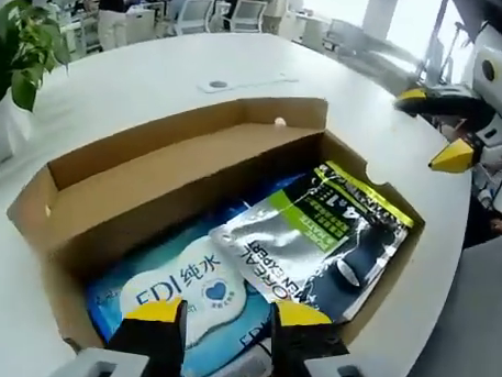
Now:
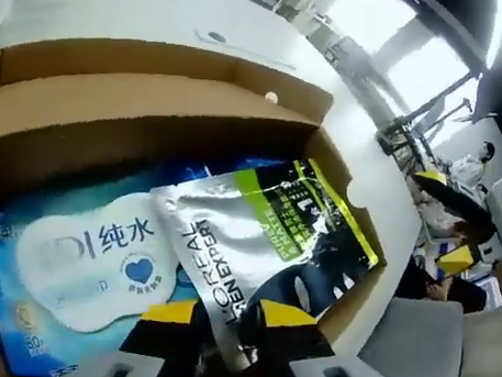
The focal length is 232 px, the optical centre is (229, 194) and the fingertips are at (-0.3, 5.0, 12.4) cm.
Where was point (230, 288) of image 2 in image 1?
[286, 284]
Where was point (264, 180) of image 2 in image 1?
[293, 195]
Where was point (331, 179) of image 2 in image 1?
[350, 171]
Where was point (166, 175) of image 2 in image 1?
[216, 218]
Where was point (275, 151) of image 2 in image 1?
[297, 167]
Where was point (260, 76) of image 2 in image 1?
[265, 107]
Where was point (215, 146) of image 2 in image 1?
[247, 183]
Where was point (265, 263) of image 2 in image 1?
[309, 257]
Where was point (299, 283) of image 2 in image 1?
[342, 264]
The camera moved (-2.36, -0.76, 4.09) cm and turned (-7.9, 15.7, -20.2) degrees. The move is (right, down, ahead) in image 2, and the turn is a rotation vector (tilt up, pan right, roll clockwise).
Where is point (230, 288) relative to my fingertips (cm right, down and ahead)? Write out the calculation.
Same point in image 1: (286, 284)
Lens distortion: too large to triangulate
Depth by eye ≈ 12.4 cm
Right of the camera ≈ 0.0 cm
Down from the camera ≈ 5.3 cm
From the fingertips = (right, down, depth) - fingertips = (0.0, 5.3, 12.4) - (-0.3, 5.0, 12.4) = (0.3, 0.3, 0.0) cm
Between the fingers? yes
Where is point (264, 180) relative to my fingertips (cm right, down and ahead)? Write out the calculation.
Same point in image 1: (293, 195)
Lens distortion: small
Without the rotation = (293, 195) rotated by (7.9, -15.7, 20.2) degrees = (231, 174)
Shift in x = 231 - 264 = -33 px
Pixels from centre = 231 - 229 = 2 px
Depth = (focal length * move right - pixels from centre * move ahead) / shift = (232 * (-2.36) - 2 * 4.09) / (-33) = (-547.52 - 8.18) / (-33) = -555.7 / (-33) = 16.8 cm
Right of the camera = (x - centre x) * depth / focal length = (264 - 229) * 16.8 / 232 = 2.5 cm
Down from the camera = (y - centre y) * depth / focal length = (180 - 194) * 16.8 / 232 = -1.0 cm
From the fingertips = (right, down, depth) - fingertips = (2.5, -1.0, 16.8) - (-0.3, 5.0, 12.4) = (2.8, -6.0, 4.4) cm
Between the fingers? no
